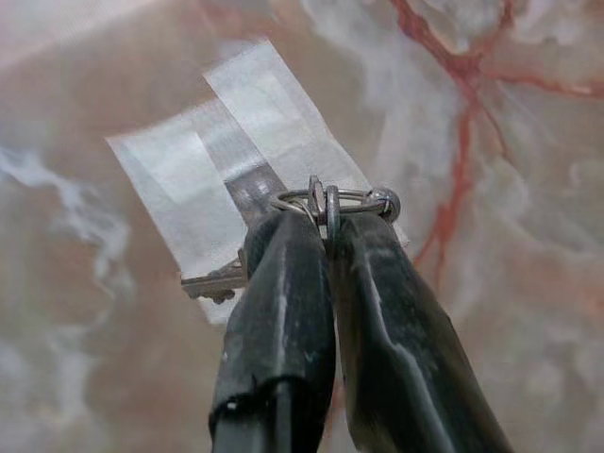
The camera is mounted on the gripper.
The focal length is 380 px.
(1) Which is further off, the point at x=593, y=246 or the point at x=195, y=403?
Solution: The point at x=593, y=246 sits farther back.
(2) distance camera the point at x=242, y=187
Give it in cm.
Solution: It's roughly 16.5 centimeters from the lens.
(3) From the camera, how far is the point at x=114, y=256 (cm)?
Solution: Close to 15.5 centimeters.
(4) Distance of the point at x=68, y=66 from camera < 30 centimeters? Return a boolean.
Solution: true
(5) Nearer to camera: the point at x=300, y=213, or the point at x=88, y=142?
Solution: Looks like the point at x=300, y=213.
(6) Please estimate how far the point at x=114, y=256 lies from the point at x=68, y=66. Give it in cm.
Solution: approx 8.0 centimeters
